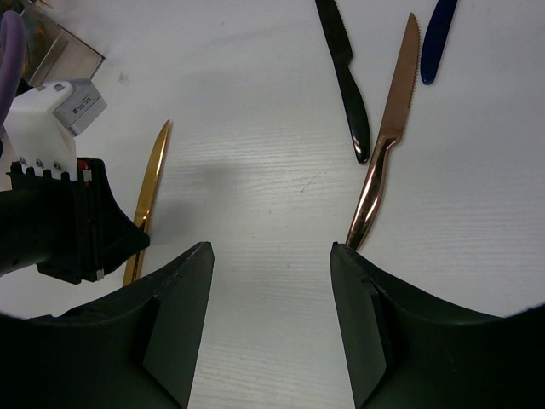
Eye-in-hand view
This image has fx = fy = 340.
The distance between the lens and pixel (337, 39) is 31.1 cm.
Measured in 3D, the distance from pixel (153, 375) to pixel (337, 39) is 31.6 cm.
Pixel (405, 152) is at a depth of 27.8 cm.
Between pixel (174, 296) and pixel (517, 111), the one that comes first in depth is pixel (174, 296).
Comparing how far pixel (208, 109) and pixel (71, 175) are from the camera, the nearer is pixel (71, 175).
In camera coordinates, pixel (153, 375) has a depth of 7.8 cm.
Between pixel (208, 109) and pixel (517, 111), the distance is 27.5 cm.
